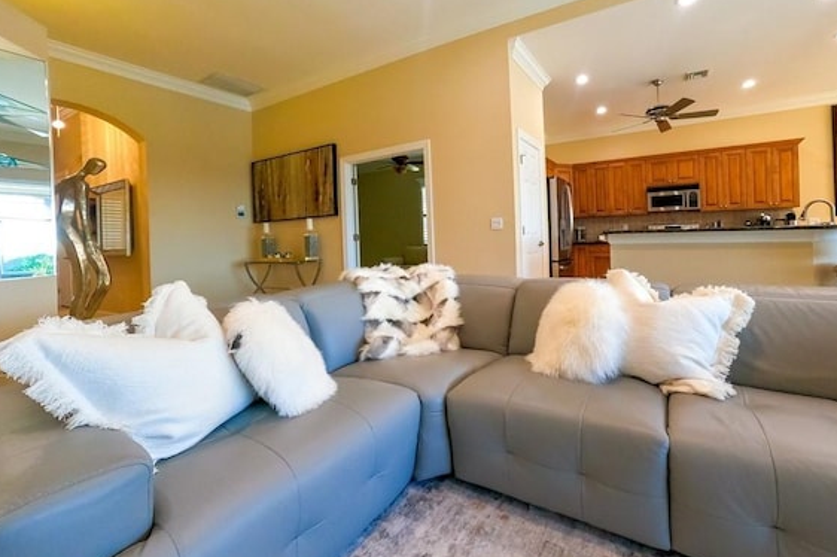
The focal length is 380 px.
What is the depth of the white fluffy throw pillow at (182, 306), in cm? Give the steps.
Endpoints: (131, 321), (221, 327)
True span ≈ 31.1 cm
Span in pixels = sqrt((221 - 131)^2 + (327 - 321)^2) = 90 px
Depth = focal length * true span / span in pixels = 380 * 31.1 / 90 = 131.3 cm
